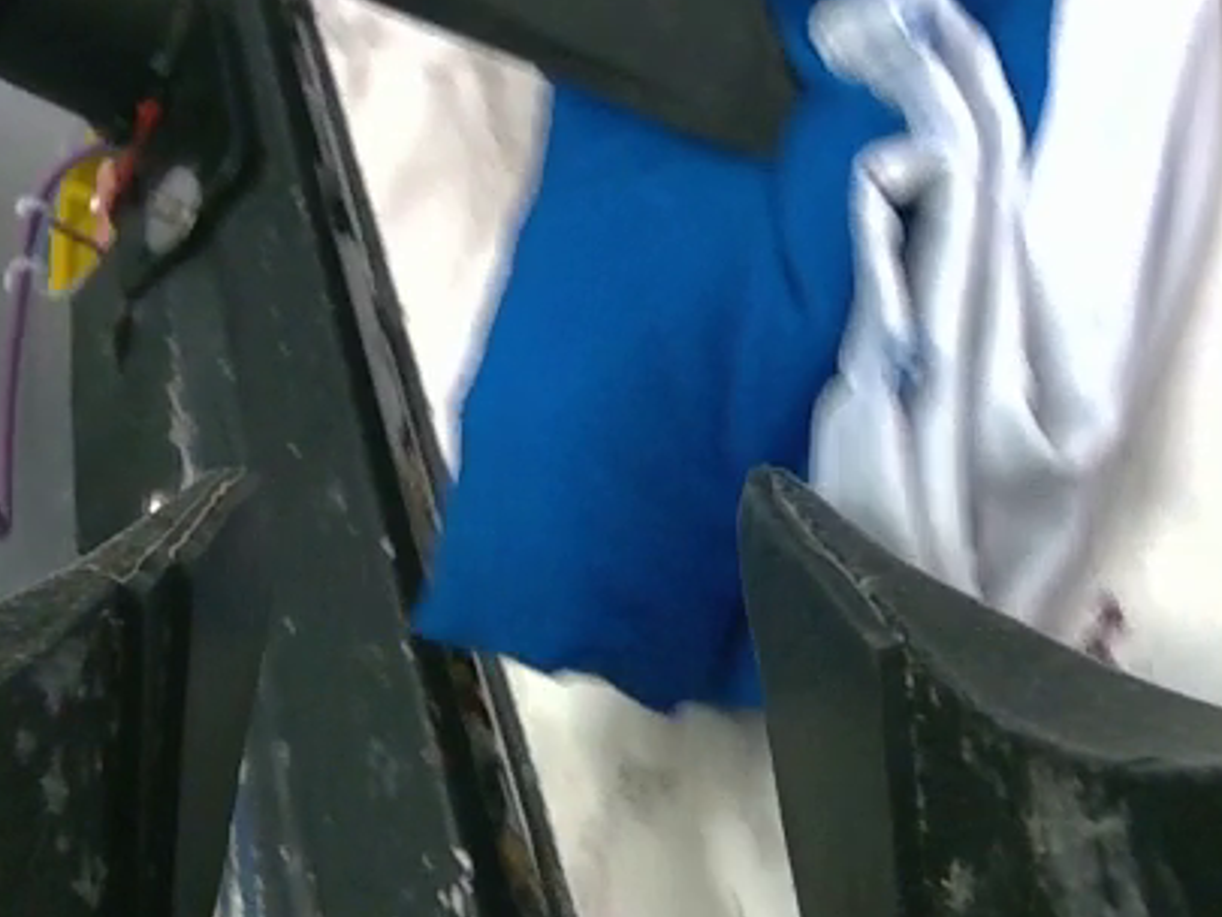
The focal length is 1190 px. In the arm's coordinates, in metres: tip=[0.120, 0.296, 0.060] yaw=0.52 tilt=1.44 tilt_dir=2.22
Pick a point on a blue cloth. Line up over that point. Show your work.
Blue cloth: pixel (659, 351)
Spot straight below the gripper: (608, 539)
Offset right in the image ≈ 0.012 m
Offset up in the image ≈ 0.024 m
Image right, in the arm's axes = (cos(yaw), sin(yaw)) = (cos(0.52), sin(0.52)) = (0.868, 0.497)
Image up, in the arm's axes = (-sin(yaw), cos(yaw)) = (-0.497, 0.868)
Move = offset right * image right + offset up * image up = 0.012 * (0.868, 0.497) + 0.024 * (-0.497, 0.868) = (-0.002, 0.027) m
Target = tip + move = (0.120, 0.296) + (-0.002, 0.027) = (0.118, 0.323) m
Length of the move = sqrt((-0.002)^2 + 0.027^2) = 0.027 m
Lined up to begin with (within 0.02 m)? 0.027 >= 0.02, so no
